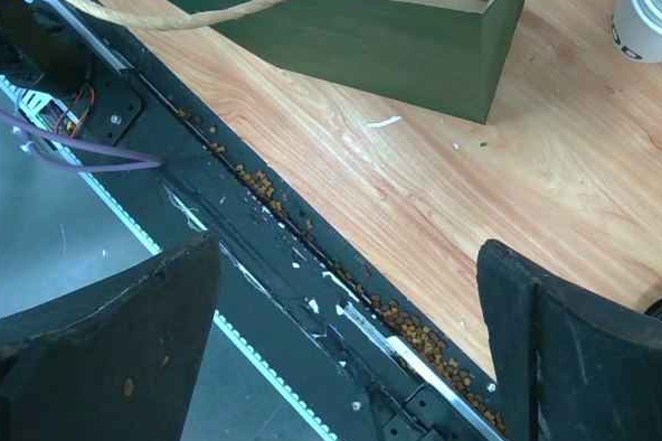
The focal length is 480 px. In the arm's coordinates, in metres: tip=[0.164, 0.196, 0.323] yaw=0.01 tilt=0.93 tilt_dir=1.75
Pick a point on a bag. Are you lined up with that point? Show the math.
Bag: pixel (399, 31)
Going straight down, the gripper lands at: (437, 215)
Error right in the image ≈ 0.003 m
Error up in the image ≈ 0.096 m
Image right, in the arm's axes = (cos(yaw), sin(yaw)) = (cos(0.01), sin(0.01)) = (1.000, 0.010)
Image up, in the arm's axes = (-sin(yaw), cos(yaw)) = (-0.010, 1.000)
Move = error right × image right + error up × image up = 0.003 × (1.000, 0.010) + 0.096 × (-0.010, 1.000) = (0.002, 0.096) m
Goal = tip + move = (0.164, 0.196) + (0.002, 0.096) = (0.166, 0.292) m
Length of the move = √(0.002² + 0.096²) = 0.096 m
Lined up (within 0.02 m)? 0.096 ≥ 0.02, so no
